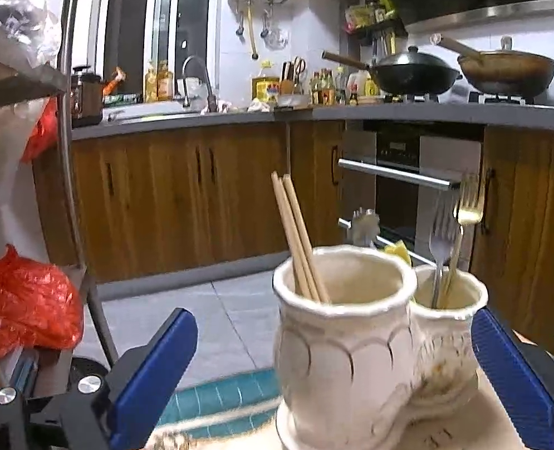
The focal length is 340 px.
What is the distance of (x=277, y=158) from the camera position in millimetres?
1617

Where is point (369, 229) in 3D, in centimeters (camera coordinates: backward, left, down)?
(-23.6, -6.5, 0.3)

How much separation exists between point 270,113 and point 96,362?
4.018ft

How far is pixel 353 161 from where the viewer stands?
1064mm

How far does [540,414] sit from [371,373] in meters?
0.123

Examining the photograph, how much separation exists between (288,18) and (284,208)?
7.056 ft

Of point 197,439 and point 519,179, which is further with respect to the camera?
point 519,179

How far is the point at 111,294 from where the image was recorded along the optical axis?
1.483 metres

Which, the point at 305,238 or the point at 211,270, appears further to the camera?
the point at 211,270

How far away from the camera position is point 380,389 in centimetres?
17.3

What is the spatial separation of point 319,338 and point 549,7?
4.235 ft

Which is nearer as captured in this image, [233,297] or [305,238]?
[305,238]

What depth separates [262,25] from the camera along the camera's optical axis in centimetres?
189.2

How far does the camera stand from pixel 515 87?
718mm

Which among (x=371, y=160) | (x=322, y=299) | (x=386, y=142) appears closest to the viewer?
(x=322, y=299)

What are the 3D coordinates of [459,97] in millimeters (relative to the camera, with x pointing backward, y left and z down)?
(-1231, -757, -547)

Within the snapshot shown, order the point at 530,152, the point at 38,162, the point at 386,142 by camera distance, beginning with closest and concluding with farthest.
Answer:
1. the point at 530,152
2. the point at 386,142
3. the point at 38,162

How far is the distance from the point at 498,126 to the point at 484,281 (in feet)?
1.180

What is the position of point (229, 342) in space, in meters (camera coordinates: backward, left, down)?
(-1.217, 0.185, 0.431)

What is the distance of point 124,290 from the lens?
59.16 inches

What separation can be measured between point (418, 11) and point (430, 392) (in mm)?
1575

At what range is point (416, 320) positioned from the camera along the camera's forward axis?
0.691 feet

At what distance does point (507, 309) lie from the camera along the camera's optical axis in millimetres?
625
